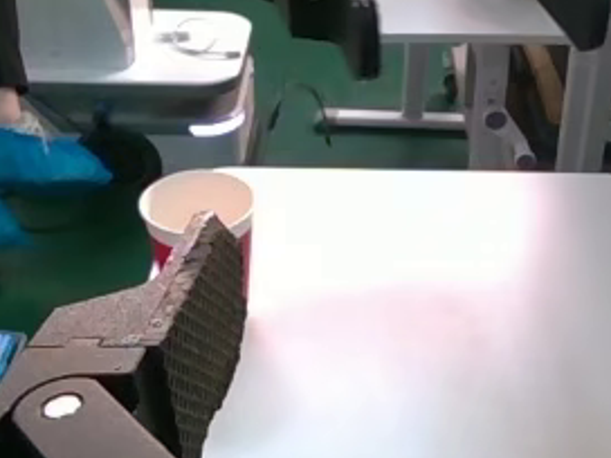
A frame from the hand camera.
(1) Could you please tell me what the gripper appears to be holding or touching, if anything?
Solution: Possibly a paper cup, but contact is unclear.
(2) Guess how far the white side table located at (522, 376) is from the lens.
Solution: About 0.76 m.
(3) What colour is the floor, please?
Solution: Green
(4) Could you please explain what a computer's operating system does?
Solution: It manages the computer's hardware and lets other programs run on it.
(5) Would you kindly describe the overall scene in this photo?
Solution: The photo shows an indoor workspace seen from beside a robotic gripper, with a textured finger in front of a paper cup near the edge of a pale tabletop. Behind it are other pale work surfaces, metal table legs and some loose cables. Something bright blue is partly visible at the left edge.
